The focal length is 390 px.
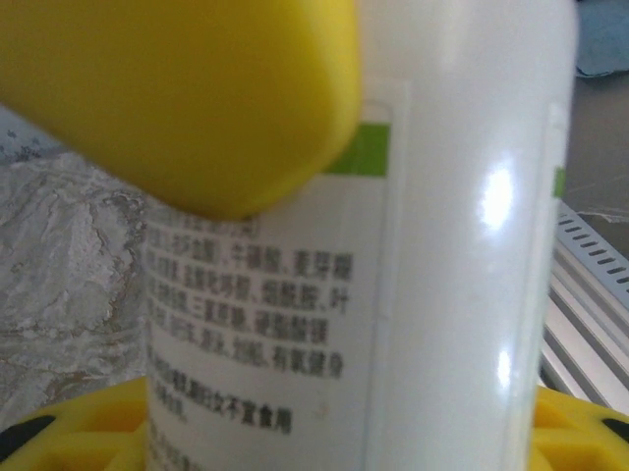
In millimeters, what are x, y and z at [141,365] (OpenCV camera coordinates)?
(-151, 109, 323)

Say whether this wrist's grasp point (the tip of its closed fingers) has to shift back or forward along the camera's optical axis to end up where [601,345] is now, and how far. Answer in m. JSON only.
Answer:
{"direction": "forward", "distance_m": 0.206}

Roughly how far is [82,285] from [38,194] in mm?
204

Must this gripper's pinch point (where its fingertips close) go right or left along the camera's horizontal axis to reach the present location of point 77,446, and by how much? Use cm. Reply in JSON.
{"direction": "left", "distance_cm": 3.8}

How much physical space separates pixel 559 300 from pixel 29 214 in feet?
1.96

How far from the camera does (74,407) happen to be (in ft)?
0.22

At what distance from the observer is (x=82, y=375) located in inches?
12.61

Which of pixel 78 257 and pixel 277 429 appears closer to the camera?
pixel 277 429

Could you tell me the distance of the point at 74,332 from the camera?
13.82 inches

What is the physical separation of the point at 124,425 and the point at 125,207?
45.7cm

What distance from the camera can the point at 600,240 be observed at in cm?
37.4

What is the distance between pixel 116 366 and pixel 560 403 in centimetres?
34.4

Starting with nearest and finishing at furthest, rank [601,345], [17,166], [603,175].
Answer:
[601,345]
[603,175]
[17,166]

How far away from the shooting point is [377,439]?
0.05 m

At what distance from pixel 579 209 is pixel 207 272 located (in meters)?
0.47

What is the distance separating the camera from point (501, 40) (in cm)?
4.1

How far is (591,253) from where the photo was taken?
0.36m

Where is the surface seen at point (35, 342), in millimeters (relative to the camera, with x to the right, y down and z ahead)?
(-258, 97, 347)

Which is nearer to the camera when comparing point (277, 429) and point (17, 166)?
point (277, 429)

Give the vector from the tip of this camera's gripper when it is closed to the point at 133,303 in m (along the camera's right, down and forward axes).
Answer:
(-0.180, 0.030, 0.275)

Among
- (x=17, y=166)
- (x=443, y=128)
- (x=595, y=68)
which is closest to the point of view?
(x=443, y=128)

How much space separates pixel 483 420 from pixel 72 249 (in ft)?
1.58

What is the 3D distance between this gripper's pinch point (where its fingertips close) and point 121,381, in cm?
28.8

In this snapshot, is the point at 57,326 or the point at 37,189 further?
the point at 37,189

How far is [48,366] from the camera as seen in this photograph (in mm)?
329

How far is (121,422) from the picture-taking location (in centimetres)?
6.8

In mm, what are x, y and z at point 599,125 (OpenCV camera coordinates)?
(351, -140, 479)
